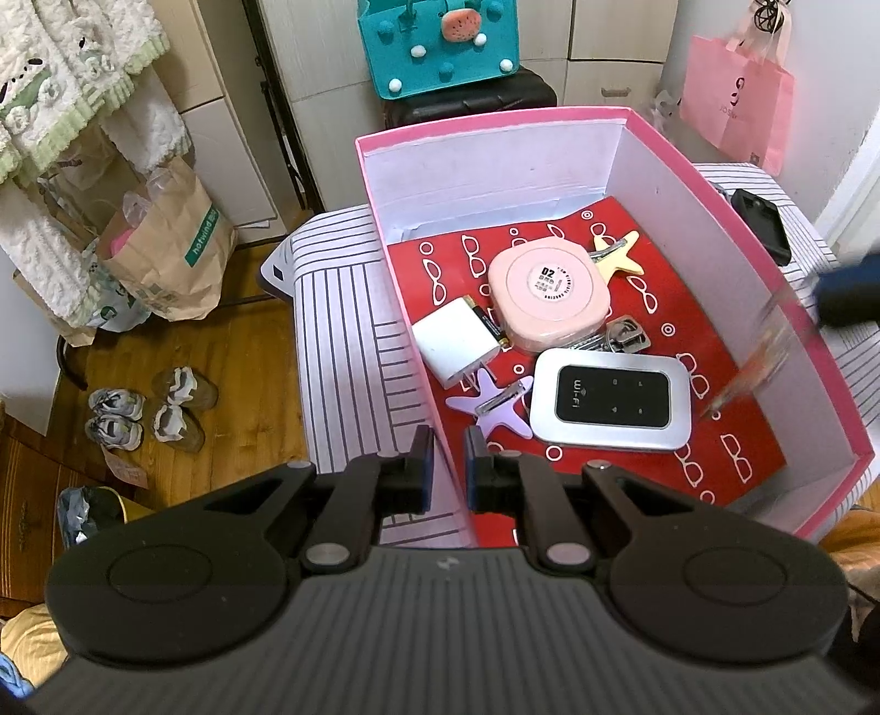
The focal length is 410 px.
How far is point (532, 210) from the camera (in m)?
0.31
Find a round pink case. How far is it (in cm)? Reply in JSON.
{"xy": [550, 286], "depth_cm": 25.8}
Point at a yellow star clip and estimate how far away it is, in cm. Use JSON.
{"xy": [615, 253], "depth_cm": 27.7}
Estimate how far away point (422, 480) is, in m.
0.09
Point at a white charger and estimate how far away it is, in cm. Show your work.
Position in the image: (456, 340)
Edges: (438, 309), (477, 369)
Span in pixels = √((477 − 438)² + (369 − 309)²) = 72 px
Real span ≈ 4.6 cm
Depth = focal length × real span / span in pixels = 410 × 4.6 / 72 = 26.2 cm
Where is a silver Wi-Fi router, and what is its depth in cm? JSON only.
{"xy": [611, 408], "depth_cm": 22.3}
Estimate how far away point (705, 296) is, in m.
0.24
